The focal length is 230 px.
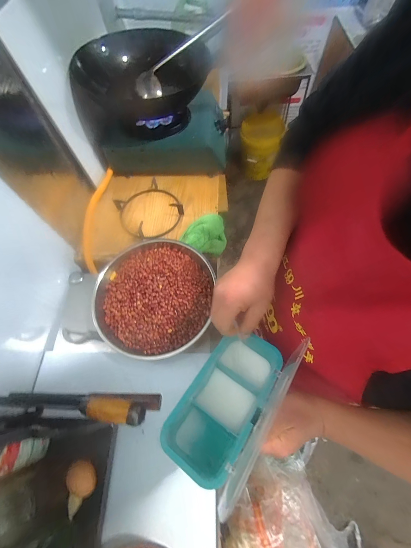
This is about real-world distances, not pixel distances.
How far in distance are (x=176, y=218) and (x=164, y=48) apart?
1.746 ft

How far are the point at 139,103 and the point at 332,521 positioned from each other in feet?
5.51

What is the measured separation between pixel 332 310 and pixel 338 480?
126.0cm

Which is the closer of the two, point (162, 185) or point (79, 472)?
point (79, 472)

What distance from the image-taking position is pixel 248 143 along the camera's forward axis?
163.4 cm

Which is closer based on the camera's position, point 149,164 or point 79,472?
point 79,472

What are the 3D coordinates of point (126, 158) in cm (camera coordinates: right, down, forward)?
(-24.7, -36.2, 73.7)

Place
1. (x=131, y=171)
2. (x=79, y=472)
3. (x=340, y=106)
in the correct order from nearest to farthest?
(x=340, y=106) → (x=79, y=472) → (x=131, y=171)

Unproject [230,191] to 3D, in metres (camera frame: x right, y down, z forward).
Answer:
(0.201, -0.654, 1.853)

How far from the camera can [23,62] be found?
661 mm

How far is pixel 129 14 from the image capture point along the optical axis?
3.066 ft

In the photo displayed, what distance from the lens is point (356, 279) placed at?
0.25m

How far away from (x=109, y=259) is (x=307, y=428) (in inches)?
23.89

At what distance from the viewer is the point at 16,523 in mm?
318

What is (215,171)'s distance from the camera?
895 mm

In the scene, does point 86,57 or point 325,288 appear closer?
point 325,288

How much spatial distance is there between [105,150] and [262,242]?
0.62 metres

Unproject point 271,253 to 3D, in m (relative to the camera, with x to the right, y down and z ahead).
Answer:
(0.094, -0.030, 0.335)

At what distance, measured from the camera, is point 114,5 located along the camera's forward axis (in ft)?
3.04

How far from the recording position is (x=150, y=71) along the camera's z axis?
66.4cm

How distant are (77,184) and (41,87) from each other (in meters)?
0.39

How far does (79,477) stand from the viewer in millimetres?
409

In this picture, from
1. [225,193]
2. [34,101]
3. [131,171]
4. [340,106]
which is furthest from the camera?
[225,193]
